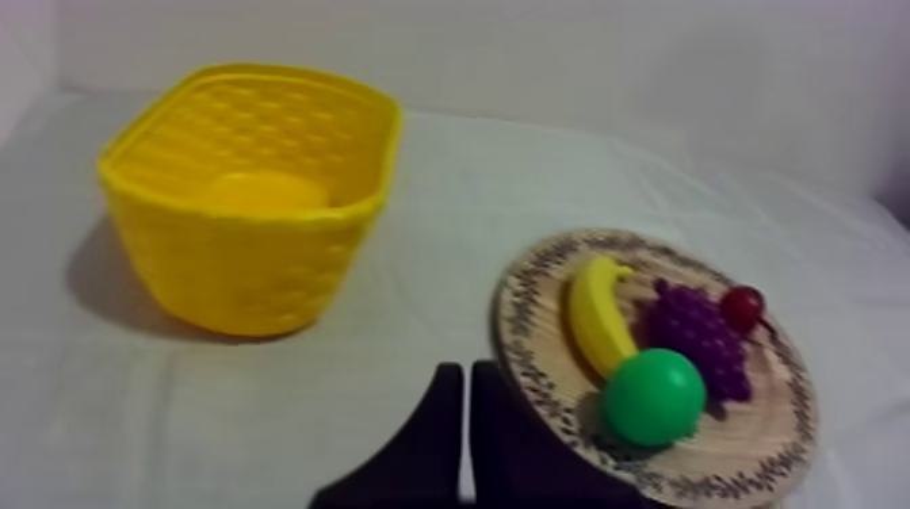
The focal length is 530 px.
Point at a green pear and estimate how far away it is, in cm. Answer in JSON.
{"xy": [654, 395], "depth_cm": 30.4}
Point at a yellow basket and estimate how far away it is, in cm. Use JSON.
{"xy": [247, 190], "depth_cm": 46.0}
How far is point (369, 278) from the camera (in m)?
0.418
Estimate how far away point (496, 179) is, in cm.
59.3
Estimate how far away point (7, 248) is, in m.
0.327
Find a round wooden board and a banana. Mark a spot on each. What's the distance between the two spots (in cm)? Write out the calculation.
Round wooden board: pixel (526, 310), depth ≈ 41.7 cm
Banana: pixel (597, 314), depth ≈ 38.8 cm
Difference across the image ≈ 5.2 cm
Depth difference = 41.7 - 38.8 = 2.9 cm
Straight-line distance = √(difference across the image² + depth difference²) = √(5.2² + 2.9²) = 6.0 cm
